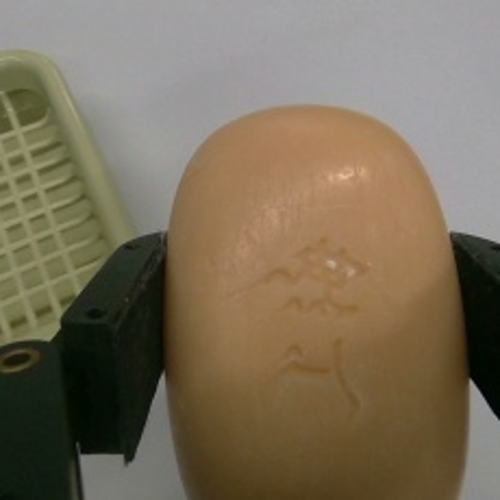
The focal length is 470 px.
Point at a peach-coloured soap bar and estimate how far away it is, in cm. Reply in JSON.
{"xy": [318, 346], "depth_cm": 7.3}
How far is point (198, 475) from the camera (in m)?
0.077
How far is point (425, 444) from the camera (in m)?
0.074
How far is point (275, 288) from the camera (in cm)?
7.5
